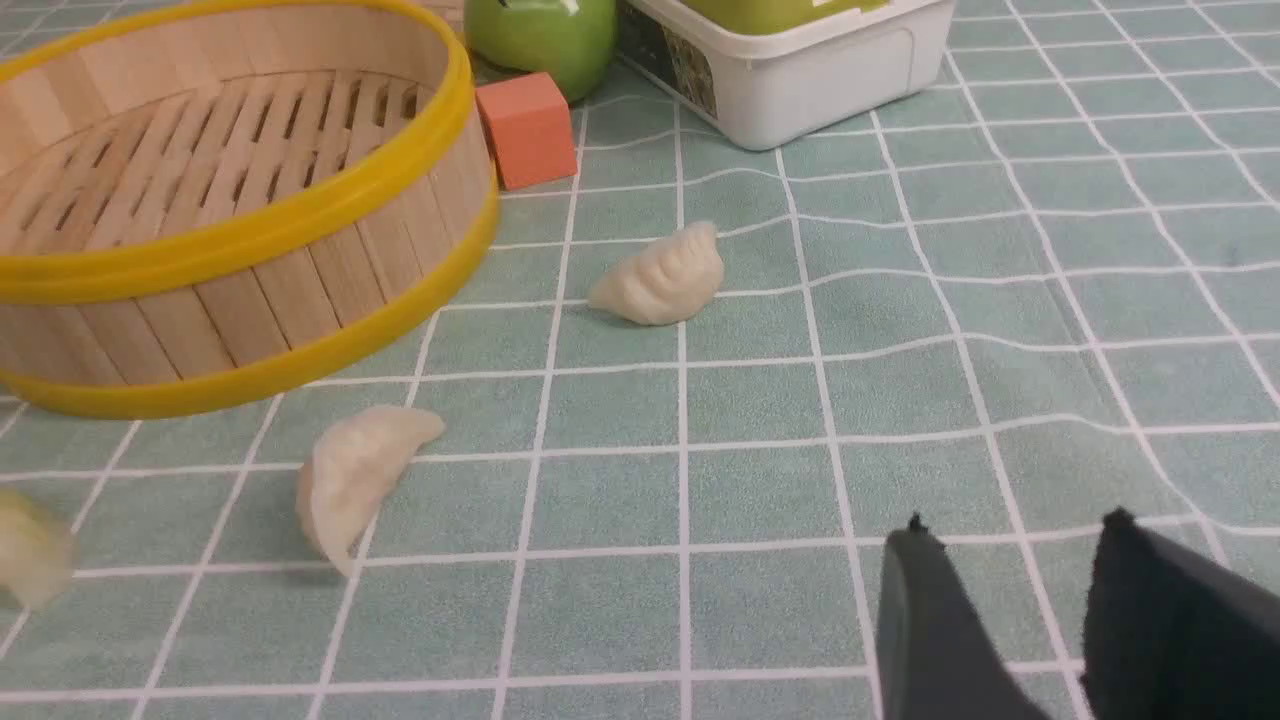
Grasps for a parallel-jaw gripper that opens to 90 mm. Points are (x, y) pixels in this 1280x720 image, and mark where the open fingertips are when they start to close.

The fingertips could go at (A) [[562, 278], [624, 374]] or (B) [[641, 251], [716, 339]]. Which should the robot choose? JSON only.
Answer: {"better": "B", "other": "slips"}

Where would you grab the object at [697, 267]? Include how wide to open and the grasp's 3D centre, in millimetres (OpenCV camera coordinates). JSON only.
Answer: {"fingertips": [[604, 343], [741, 235]], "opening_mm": 82, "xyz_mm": [7, -34, 346]}

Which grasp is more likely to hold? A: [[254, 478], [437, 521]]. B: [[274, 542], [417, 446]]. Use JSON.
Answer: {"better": "A", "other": "finger_hits_object"}

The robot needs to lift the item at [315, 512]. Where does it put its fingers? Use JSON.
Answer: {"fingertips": [[289, 445], [444, 522]]}

